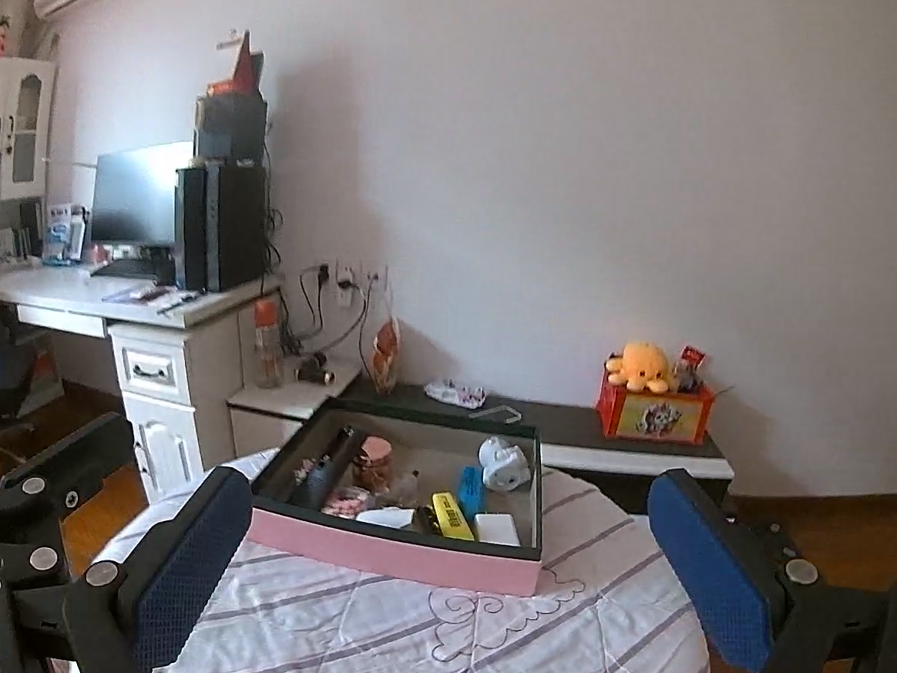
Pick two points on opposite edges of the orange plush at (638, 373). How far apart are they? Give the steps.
Real size ≈ 13.7 cm
Opposite edges: (638, 343), (638, 392)
Apparent size = 392 - 343 = 49 px
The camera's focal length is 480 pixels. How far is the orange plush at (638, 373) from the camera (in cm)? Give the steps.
Depth = focal length * real size / apparent size = 480 * 13.7 / 49 = 134.2 cm
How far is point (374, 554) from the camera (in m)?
0.39
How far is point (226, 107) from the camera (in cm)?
114.2
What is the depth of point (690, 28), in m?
1.13
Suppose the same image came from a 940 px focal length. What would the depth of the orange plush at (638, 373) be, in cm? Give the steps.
Depth = focal length * real size / apparent size = 940 * 13.7 / 49 = 262.8 cm
